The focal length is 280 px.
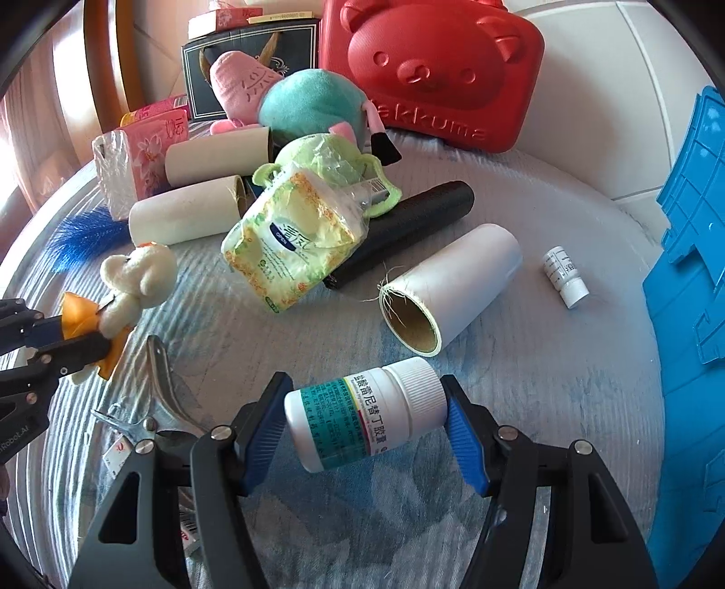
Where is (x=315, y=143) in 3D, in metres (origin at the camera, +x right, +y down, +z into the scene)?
(-0.030, -0.106, 0.156)

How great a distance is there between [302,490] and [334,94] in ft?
0.91

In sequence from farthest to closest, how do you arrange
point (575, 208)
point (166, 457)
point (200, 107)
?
1. point (200, 107)
2. point (575, 208)
3. point (166, 457)

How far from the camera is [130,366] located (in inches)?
5.47

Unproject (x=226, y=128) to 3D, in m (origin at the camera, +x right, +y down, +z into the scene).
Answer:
(-0.155, -0.205, 0.244)

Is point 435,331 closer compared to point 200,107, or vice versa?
point 435,331

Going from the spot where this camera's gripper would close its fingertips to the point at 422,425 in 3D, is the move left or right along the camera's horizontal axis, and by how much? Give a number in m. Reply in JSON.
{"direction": "right", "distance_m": 0.022}

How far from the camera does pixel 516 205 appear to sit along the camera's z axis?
0.27m

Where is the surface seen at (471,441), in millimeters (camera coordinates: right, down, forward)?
(35, 42, 75)

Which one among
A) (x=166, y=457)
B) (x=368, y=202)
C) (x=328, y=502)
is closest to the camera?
(x=166, y=457)

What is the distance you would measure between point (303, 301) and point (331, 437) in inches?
4.17

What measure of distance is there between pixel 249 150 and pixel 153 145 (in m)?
0.10

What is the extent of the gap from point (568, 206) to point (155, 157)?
50.6 cm

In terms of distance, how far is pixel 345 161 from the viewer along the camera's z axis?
0.16 metres

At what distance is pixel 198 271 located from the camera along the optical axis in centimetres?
18.7

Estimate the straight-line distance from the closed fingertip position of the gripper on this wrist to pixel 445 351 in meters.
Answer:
0.06

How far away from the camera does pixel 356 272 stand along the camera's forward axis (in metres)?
0.18

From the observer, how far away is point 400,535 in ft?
0.34

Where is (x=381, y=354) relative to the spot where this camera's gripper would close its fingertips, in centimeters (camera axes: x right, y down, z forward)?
(1.1, -0.9, 3.3)

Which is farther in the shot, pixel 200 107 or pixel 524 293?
pixel 200 107

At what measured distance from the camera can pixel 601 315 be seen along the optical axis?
0.638ft

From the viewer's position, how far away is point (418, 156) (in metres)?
0.31

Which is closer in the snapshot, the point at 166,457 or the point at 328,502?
the point at 166,457

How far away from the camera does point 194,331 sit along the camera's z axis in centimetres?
16.0

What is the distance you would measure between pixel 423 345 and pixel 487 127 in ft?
1.04

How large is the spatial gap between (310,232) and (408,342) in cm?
8.4

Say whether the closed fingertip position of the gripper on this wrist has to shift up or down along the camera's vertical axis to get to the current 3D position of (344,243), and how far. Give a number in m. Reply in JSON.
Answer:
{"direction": "up", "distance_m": 0.068}
